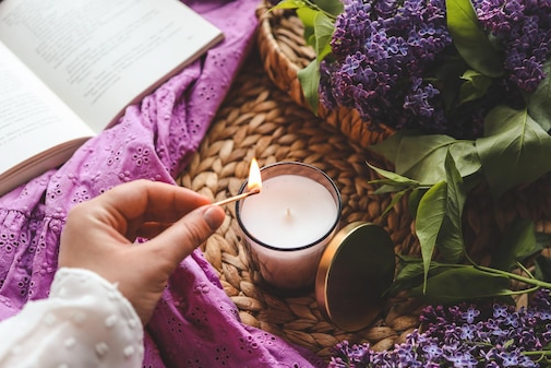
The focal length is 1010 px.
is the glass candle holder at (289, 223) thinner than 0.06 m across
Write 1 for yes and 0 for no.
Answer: 0
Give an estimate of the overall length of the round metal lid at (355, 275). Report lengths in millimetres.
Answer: 79 mm end to end.
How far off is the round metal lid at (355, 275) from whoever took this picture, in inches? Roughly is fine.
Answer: Roughly 29 in.
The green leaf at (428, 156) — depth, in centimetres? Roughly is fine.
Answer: Roughly 74 cm.
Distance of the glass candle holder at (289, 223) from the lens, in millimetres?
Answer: It's roughly 761 mm from the lens.
